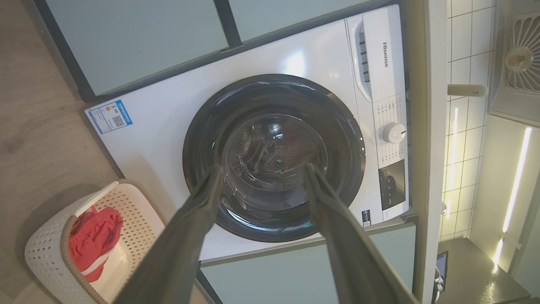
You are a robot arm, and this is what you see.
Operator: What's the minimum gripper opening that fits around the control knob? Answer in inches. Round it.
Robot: 2 inches.
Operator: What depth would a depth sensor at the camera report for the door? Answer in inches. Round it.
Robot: 23 inches.
